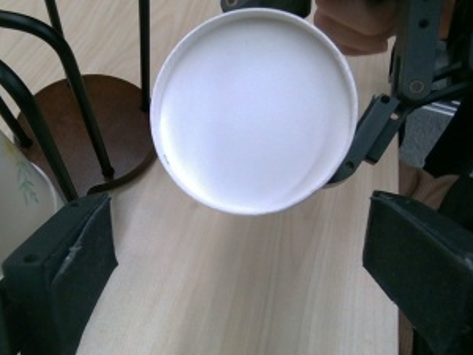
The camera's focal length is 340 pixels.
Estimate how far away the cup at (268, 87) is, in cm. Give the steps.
Physical span: about 5.2 cm
Edges: (196, 197), (310, 25)
Apparent span = sqrt((310 - 196)^2 + (197 - 25)^2) = 206 px
Depth = focal length * physical span / apparent span = 340 * 5.2 / 206 = 8.6 cm
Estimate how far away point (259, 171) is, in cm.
9.2
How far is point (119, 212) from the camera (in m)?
0.237
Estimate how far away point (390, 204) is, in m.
0.084
